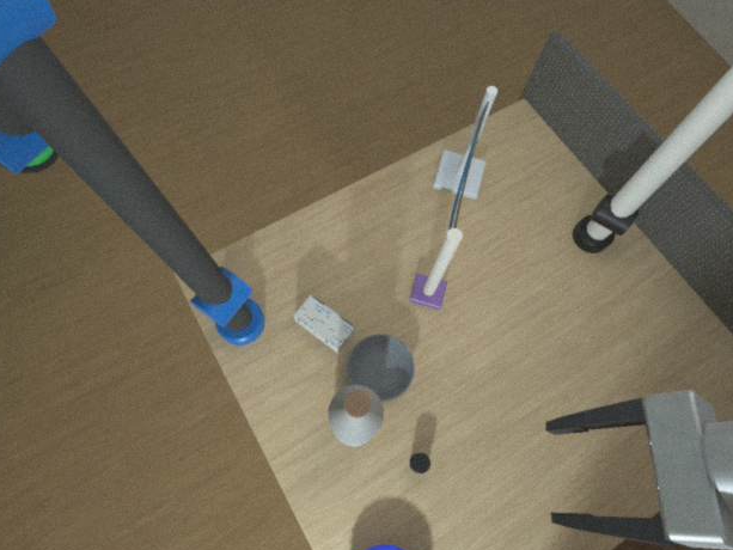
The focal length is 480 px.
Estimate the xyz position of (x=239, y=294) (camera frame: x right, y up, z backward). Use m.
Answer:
(-0.191, -0.030, -0.718)

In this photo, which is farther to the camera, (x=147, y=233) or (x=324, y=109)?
(x=324, y=109)

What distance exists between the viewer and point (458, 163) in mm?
1003

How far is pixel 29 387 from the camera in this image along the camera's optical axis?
5.290 feet

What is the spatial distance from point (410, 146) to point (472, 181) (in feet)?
3.615

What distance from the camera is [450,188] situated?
3.215 ft

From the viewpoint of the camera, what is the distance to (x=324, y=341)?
0.849 m

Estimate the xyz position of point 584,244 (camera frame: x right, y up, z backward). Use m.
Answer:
(0.429, 0.060, -0.934)

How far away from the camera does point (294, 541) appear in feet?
4.832

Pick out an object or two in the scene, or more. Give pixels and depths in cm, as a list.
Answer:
- bowl (382,366): 85.0 cm
- bottle (355,409): 53.4 cm
- box (324,323): 83.9 cm
- cylinder (420,463): 76.8 cm

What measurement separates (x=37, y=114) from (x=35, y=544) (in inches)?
63.96

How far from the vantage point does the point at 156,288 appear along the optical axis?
5.765ft

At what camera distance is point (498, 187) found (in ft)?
3.289

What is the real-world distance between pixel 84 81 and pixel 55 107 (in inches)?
83.72

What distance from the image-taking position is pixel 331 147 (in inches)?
79.29

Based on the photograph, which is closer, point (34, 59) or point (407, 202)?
point (34, 59)

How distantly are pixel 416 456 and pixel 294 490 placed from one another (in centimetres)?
20.7

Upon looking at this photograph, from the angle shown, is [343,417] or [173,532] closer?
[343,417]
